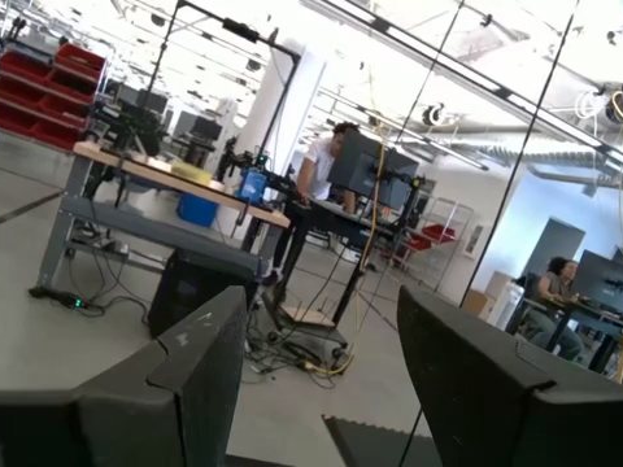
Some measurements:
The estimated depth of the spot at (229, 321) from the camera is 8 centimeters.
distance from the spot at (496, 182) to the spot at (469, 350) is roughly 587 centimeters
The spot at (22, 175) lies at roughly 400 centimeters from the camera.
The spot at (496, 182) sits 544 centimeters from the camera.
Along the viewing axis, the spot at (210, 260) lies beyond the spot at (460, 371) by 215 centimeters.
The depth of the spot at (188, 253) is 220 centimeters.
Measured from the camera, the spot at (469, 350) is 7 centimeters away.
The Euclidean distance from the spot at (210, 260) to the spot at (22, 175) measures 304 centimeters.
